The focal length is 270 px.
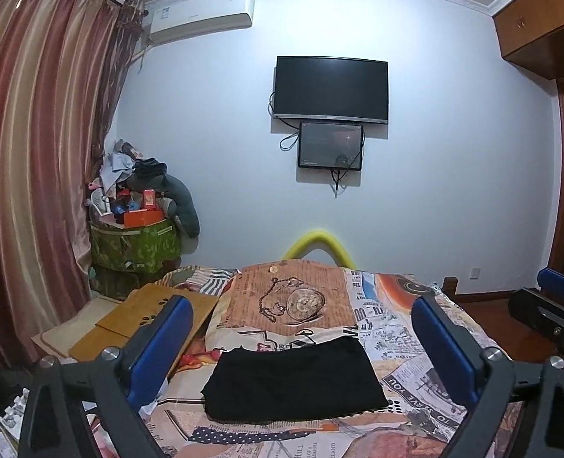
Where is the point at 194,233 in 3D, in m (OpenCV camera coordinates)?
(-0.616, 0.033, 1.790)

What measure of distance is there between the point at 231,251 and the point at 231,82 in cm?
119.7

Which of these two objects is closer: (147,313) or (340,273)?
(147,313)

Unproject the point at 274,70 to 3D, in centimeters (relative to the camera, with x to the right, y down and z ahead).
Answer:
(-6.3, -103.3, 150.9)

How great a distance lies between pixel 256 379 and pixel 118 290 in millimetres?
1626

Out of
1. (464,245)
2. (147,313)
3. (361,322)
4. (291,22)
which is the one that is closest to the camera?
(361,322)

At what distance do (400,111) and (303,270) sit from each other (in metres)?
1.26

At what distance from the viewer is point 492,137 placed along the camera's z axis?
141.2 cm

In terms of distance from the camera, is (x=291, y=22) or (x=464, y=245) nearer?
(x=291, y=22)

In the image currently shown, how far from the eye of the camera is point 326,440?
293 millimetres

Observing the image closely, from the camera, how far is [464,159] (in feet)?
4.89

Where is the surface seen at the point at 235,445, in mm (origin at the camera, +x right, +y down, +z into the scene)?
(-79, 332, 300)

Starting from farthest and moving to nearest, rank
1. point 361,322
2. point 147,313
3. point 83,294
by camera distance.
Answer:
point 83,294
point 147,313
point 361,322

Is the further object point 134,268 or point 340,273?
point 134,268

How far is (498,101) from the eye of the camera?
1.33m

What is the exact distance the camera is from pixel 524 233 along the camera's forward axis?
1517mm

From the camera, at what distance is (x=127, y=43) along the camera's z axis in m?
1.48

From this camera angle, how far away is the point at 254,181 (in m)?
1.73

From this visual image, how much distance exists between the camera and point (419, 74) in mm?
1410

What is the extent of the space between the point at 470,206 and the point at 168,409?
2030 mm

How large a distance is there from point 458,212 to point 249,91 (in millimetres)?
1697

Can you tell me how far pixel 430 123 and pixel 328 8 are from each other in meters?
1.12

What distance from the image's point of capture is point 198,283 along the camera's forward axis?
43.24 inches
